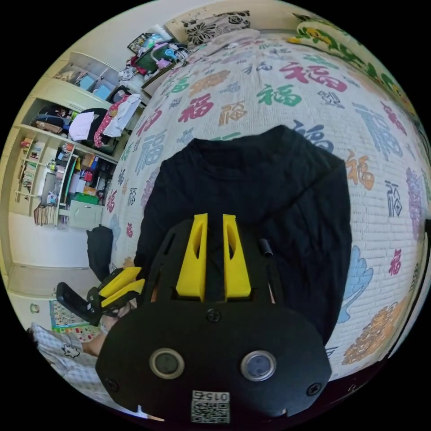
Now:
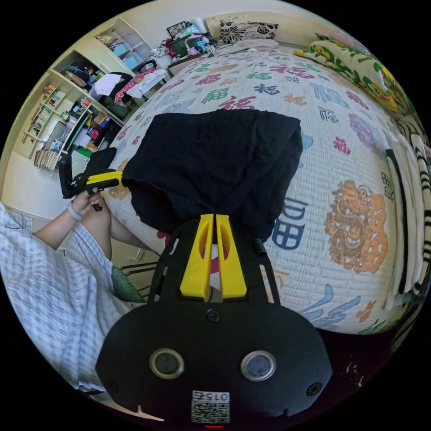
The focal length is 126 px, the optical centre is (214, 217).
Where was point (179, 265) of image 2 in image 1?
on the gripper
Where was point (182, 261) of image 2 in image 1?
on the gripper
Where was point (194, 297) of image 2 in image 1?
on the gripper
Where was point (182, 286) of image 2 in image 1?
on the gripper
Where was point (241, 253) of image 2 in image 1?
on the gripper
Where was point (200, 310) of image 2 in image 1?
on the gripper
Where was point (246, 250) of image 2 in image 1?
on the gripper
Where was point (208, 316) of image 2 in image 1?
on the gripper
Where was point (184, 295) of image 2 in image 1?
on the gripper
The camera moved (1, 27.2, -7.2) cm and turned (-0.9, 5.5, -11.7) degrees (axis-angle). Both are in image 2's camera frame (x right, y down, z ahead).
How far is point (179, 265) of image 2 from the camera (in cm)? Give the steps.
In image 1: it moves with the camera, so can't triangulate
Depth by eye: about 7.1 cm
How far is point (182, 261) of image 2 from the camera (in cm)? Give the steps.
In image 1: it moves with the camera, so can't triangulate
Depth by eye: about 7.3 cm
